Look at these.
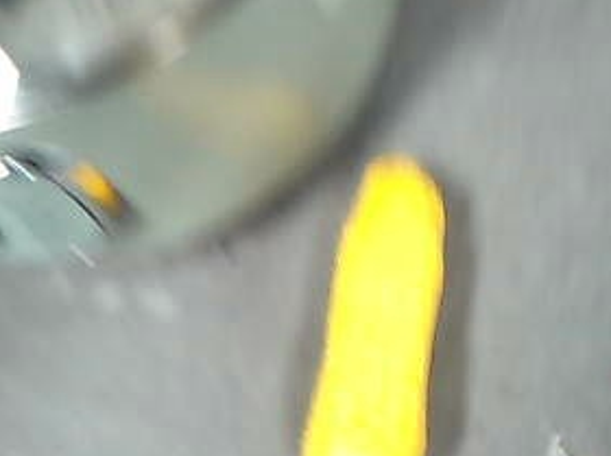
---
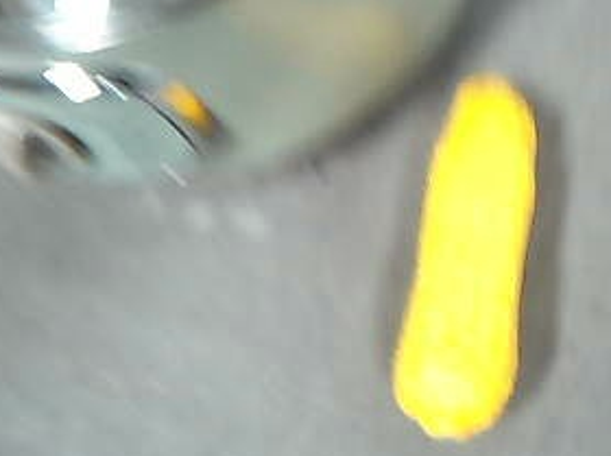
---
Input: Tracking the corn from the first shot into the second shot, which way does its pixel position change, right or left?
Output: Right.
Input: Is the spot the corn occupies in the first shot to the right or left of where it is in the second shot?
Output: Left.
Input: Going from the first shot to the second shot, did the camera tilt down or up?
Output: Down.
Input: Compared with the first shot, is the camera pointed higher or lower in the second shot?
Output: Lower.
